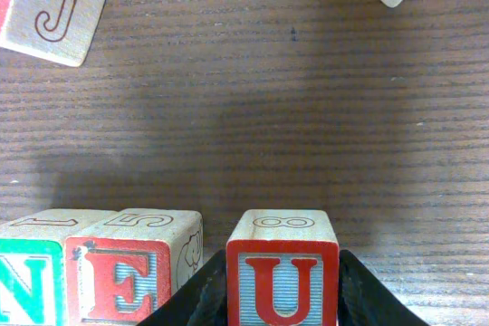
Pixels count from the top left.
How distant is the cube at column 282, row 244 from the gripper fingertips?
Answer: 2.1 centimetres
